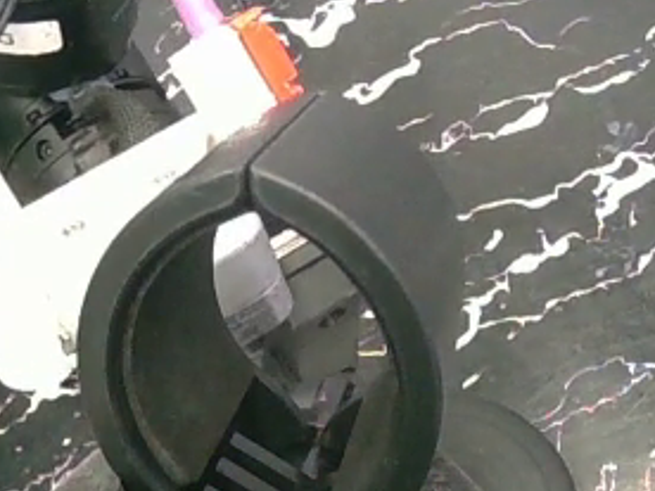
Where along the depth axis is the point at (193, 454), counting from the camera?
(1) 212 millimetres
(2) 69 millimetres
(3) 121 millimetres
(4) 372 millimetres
(3) 121 millimetres
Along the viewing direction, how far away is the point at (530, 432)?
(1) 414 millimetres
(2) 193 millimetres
(1) 414 millimetres
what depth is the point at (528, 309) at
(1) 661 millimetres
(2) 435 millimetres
(2) 435 millimetres
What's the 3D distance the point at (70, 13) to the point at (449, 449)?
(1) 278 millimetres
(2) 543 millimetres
(1) 278 millimetres
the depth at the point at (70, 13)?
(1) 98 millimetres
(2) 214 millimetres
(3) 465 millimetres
(2) 214 millimetres
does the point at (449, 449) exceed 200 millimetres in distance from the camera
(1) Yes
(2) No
(1) Yes
